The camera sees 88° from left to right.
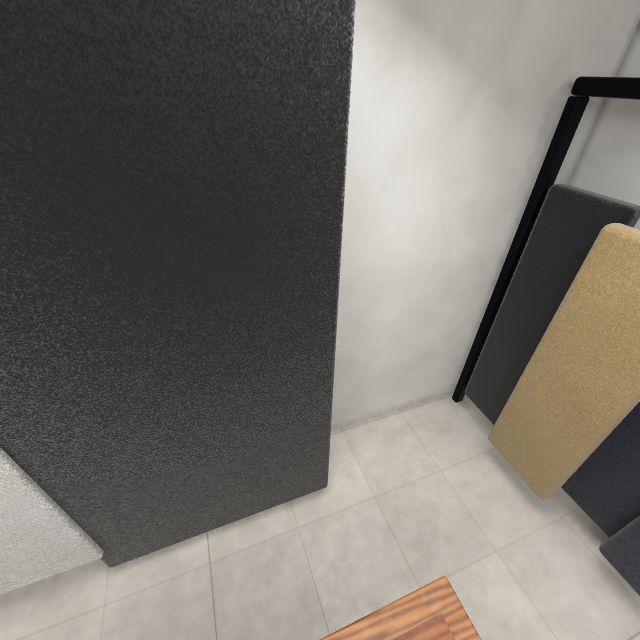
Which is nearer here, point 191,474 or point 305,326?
point 305,326

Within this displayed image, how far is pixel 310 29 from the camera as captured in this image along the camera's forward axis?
751 millimetres

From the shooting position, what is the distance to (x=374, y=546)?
1.850 metres

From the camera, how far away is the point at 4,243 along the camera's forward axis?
0.777 meters

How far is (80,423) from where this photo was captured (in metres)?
1.145

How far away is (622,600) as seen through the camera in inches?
65.97

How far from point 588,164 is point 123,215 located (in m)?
2.191

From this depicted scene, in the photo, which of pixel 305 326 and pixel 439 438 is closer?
pixel 305 326

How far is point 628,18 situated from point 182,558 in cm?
334.4

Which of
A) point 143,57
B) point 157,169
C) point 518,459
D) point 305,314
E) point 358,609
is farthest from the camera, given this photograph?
point 518,459

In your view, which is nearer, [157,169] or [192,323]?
[157,169]

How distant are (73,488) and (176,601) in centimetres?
84.8

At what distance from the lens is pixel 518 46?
1.328 m

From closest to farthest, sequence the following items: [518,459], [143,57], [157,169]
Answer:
[143,57] → [157,169] → [518,459]

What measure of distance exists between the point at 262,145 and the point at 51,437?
1187mm

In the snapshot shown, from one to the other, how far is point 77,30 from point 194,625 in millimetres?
2224

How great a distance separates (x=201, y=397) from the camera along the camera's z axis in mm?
1276

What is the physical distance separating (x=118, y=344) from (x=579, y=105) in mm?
2080

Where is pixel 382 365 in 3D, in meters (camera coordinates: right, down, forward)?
(0.420, 0.306, 2.221)

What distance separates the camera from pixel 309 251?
1.078 meters

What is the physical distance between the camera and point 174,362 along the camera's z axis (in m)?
1.139

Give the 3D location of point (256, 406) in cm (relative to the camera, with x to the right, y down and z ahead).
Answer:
(-27.3, 37.1, 141.9)

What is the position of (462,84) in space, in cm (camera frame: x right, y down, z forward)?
(57.6, -95.2, 133.6)
